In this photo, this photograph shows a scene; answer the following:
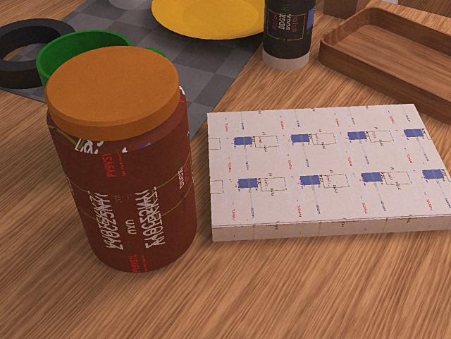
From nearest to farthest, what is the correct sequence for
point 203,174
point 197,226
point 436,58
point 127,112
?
point 127,112
point 197,226
point 203,174
point 436,58

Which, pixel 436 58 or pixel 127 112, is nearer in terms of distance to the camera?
pixel 127 112

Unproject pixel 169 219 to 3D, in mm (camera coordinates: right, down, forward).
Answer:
(-39, 35, 351)

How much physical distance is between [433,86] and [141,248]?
37.0 cm

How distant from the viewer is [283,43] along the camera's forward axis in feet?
1.794

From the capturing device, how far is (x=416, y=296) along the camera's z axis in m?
0.368

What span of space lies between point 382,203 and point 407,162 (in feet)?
0.185

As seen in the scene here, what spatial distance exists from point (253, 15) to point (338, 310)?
1.374 feet

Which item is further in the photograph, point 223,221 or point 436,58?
point 436,58

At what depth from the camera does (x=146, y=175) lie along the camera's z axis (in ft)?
1.016

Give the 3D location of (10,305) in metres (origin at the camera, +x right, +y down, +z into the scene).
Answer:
(-0.159, 0.100, 0.369)

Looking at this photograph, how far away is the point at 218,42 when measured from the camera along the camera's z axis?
0.611 meters

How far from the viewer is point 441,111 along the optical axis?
49.8cm

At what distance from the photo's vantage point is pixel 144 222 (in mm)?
338

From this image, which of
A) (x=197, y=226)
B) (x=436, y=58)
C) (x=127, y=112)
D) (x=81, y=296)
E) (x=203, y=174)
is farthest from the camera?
(x=436, y=58)

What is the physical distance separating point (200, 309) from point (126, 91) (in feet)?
0.550

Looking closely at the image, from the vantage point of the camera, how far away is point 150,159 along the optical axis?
11.91 inches

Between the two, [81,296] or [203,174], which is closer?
[81,296]

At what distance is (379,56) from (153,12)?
0.916 ft

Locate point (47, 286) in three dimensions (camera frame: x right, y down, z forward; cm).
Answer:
(-13.5, 8.9, 37.9)

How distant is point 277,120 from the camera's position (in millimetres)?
480

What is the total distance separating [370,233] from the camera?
40.9 cm

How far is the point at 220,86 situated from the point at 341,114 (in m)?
0.140
